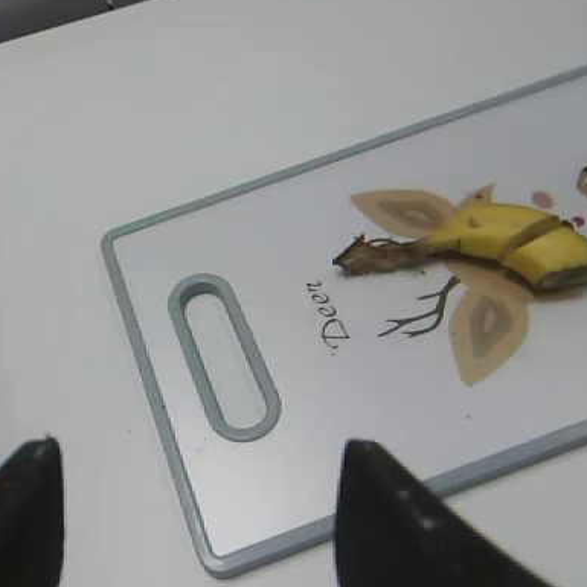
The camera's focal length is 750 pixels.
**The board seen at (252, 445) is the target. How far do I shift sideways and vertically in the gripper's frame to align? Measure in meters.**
right 0.032m, down 0.137m

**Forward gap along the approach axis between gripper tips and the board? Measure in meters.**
about 0.238m

